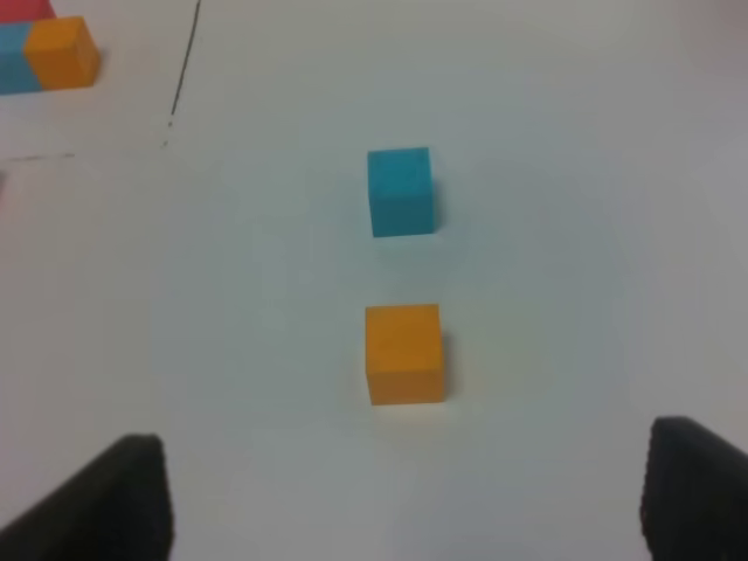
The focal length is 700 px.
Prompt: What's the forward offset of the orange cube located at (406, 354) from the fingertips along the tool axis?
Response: Approximately 0.223 m

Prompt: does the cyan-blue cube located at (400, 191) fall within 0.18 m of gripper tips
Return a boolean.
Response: False

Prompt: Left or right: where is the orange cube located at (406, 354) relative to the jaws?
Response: Right

